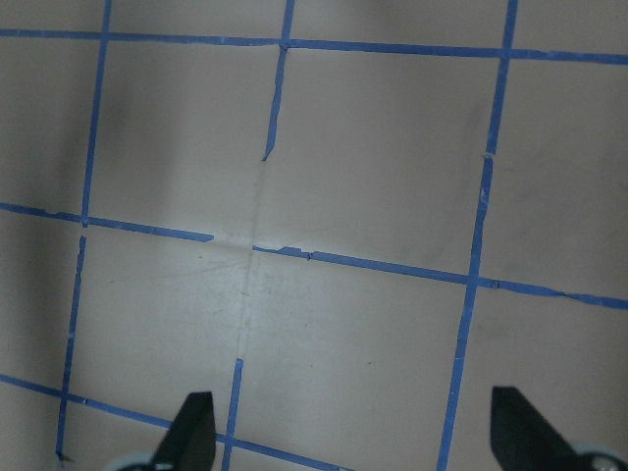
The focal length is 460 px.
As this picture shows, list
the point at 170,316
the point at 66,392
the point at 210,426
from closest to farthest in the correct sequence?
the point at 210,426 → the point at 170,316 → the point at 66,392

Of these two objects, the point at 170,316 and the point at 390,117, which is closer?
the point at 390,117

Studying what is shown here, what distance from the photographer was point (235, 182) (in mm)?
548

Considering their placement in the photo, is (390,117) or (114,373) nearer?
(390,117)

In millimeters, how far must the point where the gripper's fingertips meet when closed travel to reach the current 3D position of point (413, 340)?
359

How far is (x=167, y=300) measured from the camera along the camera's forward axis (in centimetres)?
57.1

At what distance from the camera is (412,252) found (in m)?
0.500

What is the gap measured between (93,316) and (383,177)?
41.3 cm

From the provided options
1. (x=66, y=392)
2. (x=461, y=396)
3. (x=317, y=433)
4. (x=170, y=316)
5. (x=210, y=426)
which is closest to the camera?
(x=210, y=426)

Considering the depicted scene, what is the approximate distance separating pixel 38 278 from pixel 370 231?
453 millimetres

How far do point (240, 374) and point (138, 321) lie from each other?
0.493ft

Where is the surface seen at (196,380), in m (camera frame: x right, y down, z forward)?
(-0.147, 0.178, 0.563)

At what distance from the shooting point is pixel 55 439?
0.613 meters

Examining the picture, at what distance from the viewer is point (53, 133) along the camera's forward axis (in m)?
0.608

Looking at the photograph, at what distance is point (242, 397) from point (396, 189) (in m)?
0.306

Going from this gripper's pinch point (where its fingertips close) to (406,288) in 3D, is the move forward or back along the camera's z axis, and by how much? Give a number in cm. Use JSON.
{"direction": "forward", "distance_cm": 34.2}

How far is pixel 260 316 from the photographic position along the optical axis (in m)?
0.542

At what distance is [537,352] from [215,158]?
420 millimetres

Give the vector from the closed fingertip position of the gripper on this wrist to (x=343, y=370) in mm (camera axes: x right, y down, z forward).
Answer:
(20, 96, 360)

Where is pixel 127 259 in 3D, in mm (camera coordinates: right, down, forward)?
(-242, 31, 583)

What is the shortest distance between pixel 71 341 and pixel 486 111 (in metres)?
0.587

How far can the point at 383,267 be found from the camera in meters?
0.508

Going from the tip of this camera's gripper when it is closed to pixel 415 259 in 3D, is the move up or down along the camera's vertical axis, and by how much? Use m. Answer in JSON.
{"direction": "up", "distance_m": 0.031}

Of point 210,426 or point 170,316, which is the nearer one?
point 210,426

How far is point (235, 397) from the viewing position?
1.808 feet

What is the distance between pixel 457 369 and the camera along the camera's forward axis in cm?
49.1

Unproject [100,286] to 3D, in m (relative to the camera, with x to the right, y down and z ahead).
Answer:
(-0.280, 0.066, 0.593)
